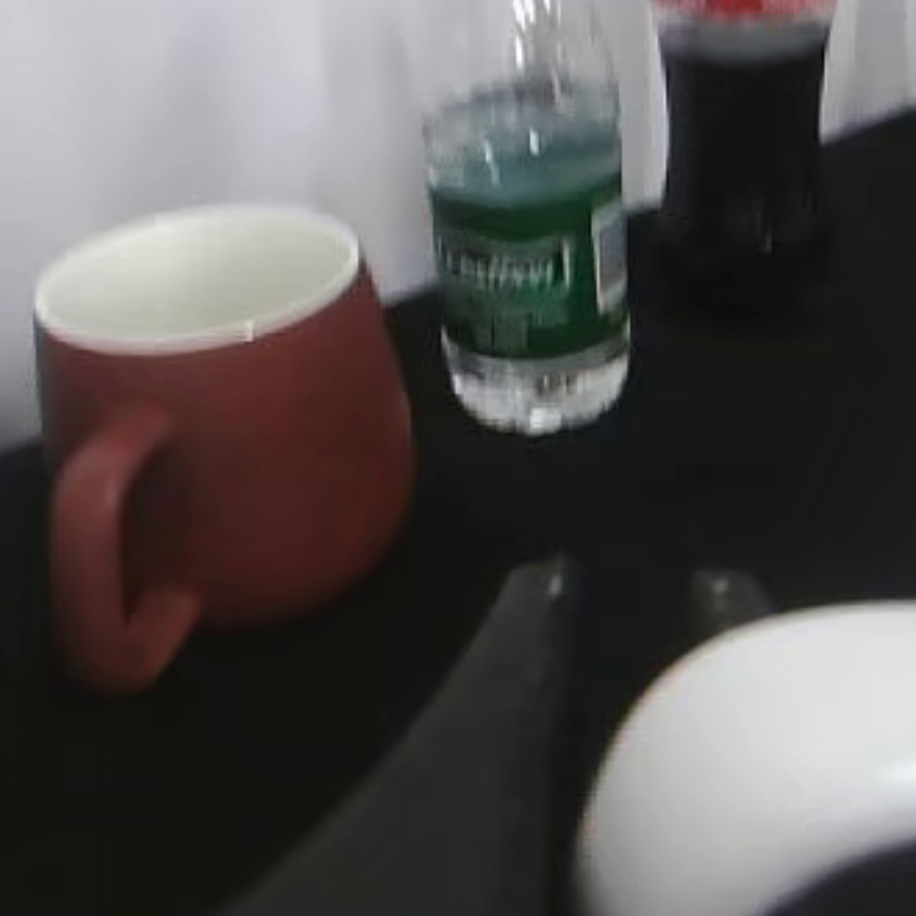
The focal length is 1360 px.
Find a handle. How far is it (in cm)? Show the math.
Pixel: (115, 650)
Edge pixels: (98, 432), (139, 690)
Size in pixels = sqrt((139 - 98)**2 + (690 - 432)**2) = 261 px
True size ~ 5.6 cm
Depth = focal length * true size / size in pixels = 1360 * 5.6 / 261 = 29.2 cm
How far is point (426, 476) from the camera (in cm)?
38.2
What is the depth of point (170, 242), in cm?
35.4
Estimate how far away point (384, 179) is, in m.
0.48
